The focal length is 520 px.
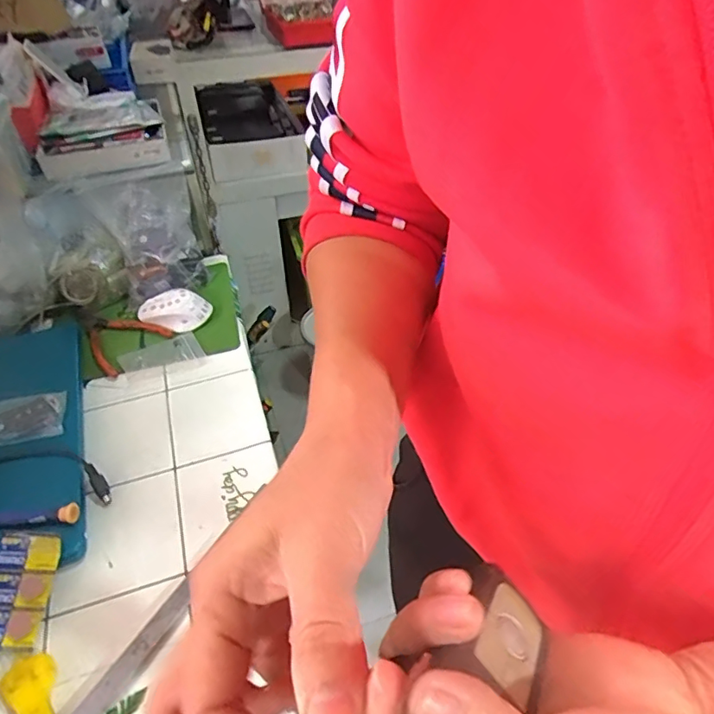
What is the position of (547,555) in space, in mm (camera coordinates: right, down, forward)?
(94, 97, 256)

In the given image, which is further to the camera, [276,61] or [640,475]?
[276,61]

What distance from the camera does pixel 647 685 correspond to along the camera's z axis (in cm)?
16.1

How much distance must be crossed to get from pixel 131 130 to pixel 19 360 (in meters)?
0.35

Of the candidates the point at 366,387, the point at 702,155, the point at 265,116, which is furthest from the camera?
the point at 265,116

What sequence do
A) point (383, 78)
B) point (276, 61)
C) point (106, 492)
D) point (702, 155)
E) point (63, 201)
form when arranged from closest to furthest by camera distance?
1. point (702, 155)
2. point (383, 78)
3. point (106, 492)
4. point (63, 201)
5. point (276, 61)

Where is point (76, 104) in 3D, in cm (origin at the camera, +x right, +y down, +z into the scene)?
(-39.5, -35.6, 73.5)

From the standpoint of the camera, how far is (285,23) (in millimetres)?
1103

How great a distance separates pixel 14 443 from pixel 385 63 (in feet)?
1.71

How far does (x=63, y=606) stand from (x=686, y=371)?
50.3 centimetres

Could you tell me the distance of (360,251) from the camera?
0.952 feet

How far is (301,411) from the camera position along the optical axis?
5.053 ft

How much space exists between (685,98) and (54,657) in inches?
20.87

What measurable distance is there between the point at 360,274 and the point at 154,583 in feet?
1.18

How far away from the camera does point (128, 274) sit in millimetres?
712

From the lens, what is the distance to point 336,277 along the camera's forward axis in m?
0.28

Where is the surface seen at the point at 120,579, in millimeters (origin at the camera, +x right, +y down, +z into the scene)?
(-213, 200, 469)

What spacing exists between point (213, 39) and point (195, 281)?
2.082 feet

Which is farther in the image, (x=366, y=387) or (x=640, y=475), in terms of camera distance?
(x=366, y=387)

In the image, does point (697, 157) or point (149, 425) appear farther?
point (149, 425)

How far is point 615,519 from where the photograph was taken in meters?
0.21

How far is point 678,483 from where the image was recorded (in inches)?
7.03

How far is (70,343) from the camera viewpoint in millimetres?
657
